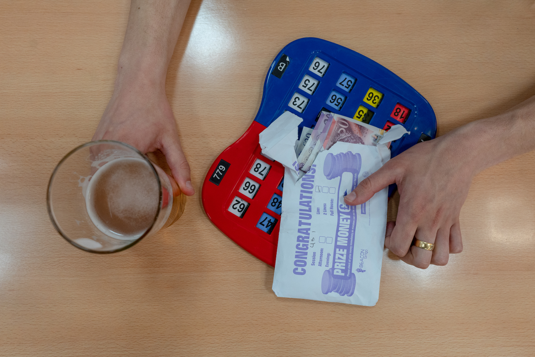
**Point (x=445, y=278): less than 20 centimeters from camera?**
no

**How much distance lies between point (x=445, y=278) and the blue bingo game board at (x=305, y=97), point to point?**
~252 millimeters

